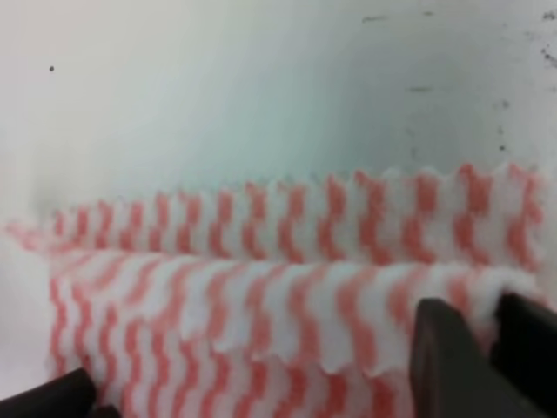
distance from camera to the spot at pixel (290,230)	0.161 m
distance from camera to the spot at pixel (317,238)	0.157 m
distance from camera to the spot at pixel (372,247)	0.150 m
